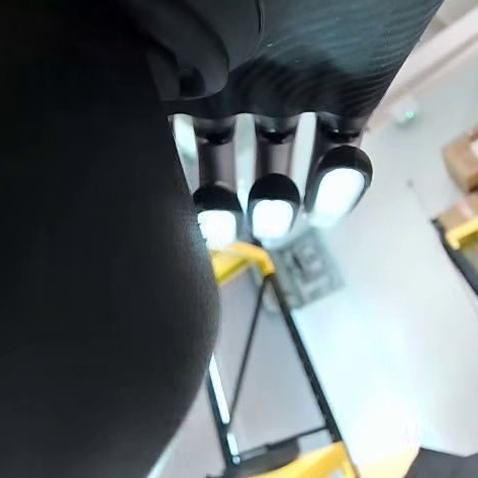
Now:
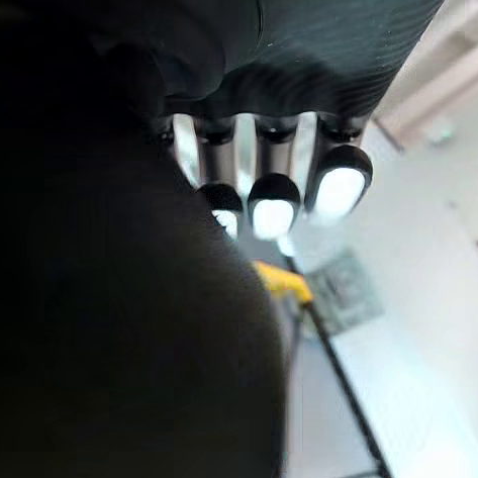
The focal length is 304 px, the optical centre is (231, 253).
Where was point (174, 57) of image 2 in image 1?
on the gripper
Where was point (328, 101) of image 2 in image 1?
on the gripper
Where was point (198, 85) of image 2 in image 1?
on the gripper
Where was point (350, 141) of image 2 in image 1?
on the gripper
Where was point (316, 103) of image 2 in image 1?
on the gripper
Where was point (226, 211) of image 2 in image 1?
on the gripper
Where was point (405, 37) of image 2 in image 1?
on the gripper
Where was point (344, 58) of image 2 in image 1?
on the gripper
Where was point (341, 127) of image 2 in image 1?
on the gripper
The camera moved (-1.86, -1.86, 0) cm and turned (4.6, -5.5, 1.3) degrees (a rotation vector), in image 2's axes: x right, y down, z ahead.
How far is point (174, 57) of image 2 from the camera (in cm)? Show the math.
Same point in image 1: it moves with the camera, so can't triangulate
Depth by eye ~ 5.3 cm
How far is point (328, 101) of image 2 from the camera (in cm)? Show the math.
Same point in image 1: it moves with the camera, so can't triangulate
Depth by eye ~ 8.5 cm
